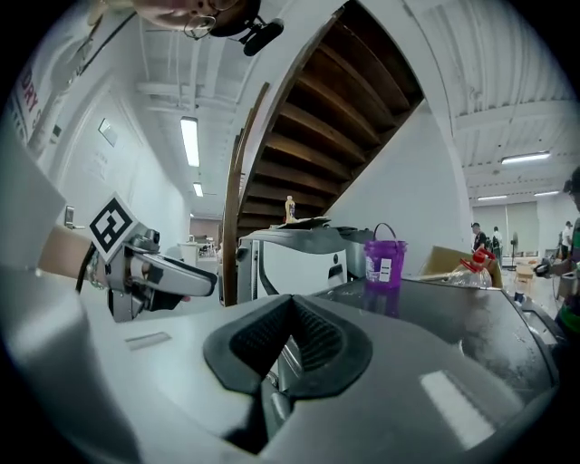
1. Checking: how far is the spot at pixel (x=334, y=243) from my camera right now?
Around 73 centimetres
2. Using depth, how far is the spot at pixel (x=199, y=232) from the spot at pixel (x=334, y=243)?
Around 482 centimetres
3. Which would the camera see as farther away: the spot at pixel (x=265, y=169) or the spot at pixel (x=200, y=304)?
The spot at pixel (x=200, y=304)
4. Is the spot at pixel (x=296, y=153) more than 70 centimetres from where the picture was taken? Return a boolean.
True
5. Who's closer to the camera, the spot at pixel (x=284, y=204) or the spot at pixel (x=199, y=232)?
The spot at pixel (x=284, y=204)
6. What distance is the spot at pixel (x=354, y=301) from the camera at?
Around 36 centimetres
